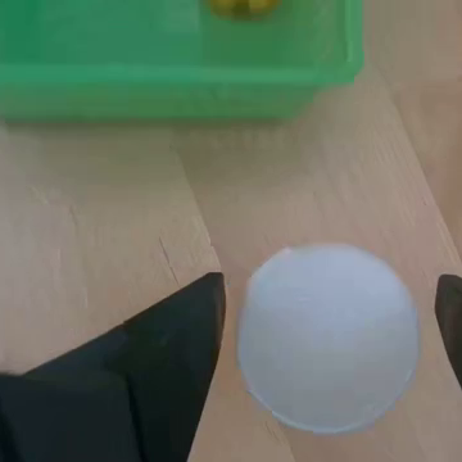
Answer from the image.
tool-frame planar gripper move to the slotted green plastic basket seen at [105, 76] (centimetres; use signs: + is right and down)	-6, -6
